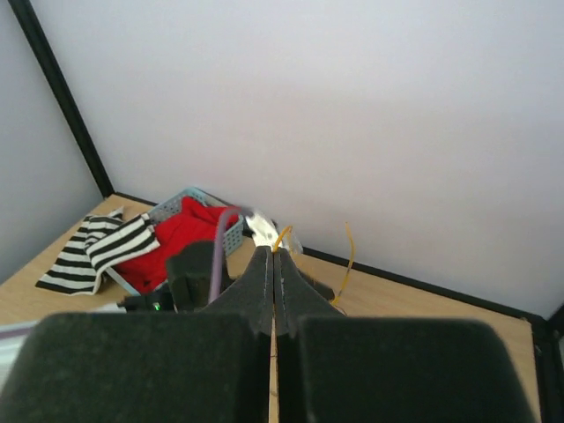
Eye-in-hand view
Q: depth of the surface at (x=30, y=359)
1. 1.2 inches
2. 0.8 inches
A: 1
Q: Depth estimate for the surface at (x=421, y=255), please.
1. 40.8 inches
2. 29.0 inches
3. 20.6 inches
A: 2
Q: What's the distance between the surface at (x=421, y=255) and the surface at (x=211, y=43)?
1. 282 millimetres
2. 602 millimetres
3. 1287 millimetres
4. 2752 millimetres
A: 2
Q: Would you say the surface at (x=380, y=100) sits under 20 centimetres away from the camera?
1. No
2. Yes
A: 1
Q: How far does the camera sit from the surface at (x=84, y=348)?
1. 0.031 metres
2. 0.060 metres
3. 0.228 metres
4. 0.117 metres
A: 1
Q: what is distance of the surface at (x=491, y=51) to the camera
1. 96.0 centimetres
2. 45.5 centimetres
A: 2
